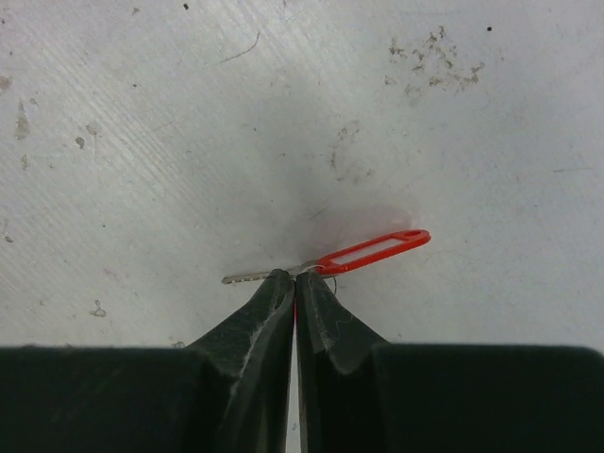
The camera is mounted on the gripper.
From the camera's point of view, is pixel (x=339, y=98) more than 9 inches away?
No
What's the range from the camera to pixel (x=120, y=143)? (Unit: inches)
6.1 inches from the camera.
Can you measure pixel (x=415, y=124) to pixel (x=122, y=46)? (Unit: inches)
Looks like 4.4 inches.
